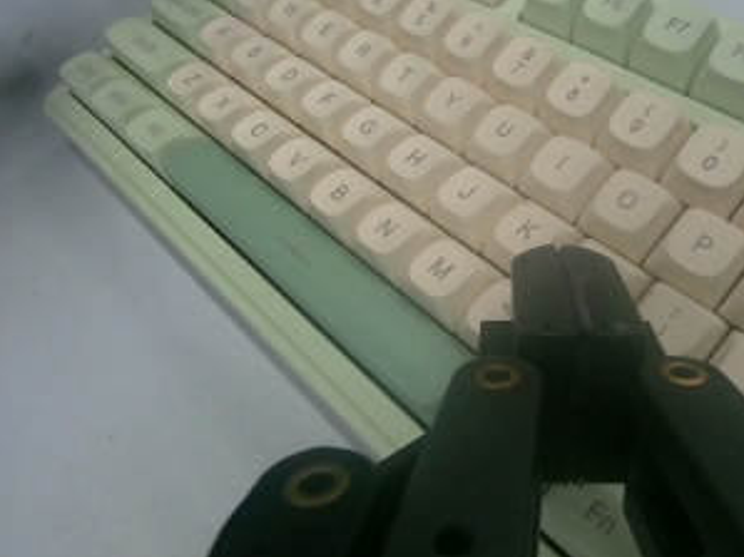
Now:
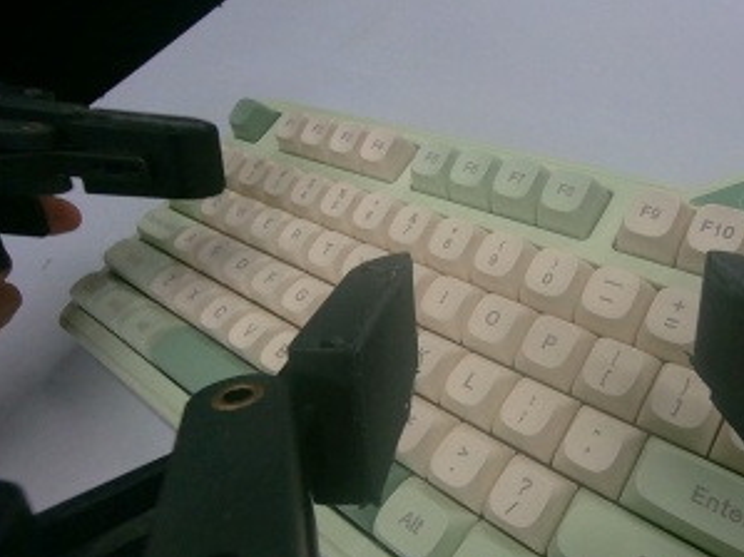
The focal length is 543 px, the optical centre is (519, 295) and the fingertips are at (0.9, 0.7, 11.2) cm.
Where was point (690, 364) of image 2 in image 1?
out of view
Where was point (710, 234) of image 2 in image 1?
out of view
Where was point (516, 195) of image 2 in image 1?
[674, 48]
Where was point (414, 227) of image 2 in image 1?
[528, 66]
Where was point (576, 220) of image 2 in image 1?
out of view
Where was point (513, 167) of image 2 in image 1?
[672, 12]
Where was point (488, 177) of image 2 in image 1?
[637, 19]
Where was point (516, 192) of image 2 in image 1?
[675, 45]
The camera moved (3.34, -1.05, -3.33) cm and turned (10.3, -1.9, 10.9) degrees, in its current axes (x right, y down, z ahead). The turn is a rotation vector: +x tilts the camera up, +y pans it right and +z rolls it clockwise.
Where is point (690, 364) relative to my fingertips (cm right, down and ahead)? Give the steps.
Match in image 1: out of view, so can't triangulate
Depth ~ 13.4 cm
Right of the camera = (x - centre x) * depth / focal length = (690 - 519) * 13.4 / 543 = 4.2 cm
Down from the camera = (y - centre y) * depth / focal length = (364 - 295) * 13.4 / 543 = 1.7 cm
Offset = (right, down, depth) - fingertips = (4.2, 1.7, 13.4) - (0.9, 0.7, 11.2) = (3.3, 1.0, 2.2) cm
Between the fingers? no
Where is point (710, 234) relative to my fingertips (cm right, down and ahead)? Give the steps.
Match in image 1: out of view, so can't triangulate
Depth ~ 14.4 cm
Right of the camera = (x - centre x) * depth / focal length = (710 - 519) * 14.4 / 543 = 5.1 cm
Down from the camera = (y - centre y) * depth / focal length = (234 - 295) * 14.4 / 543 = -1.6 cm
Offset = (right, down, depth) - fingertips = (5.1, -1.6, 14.4) - (0.9, 0.7, 11.2) = (4.2, -2.3, 3.2) cm
Between the fingers? no
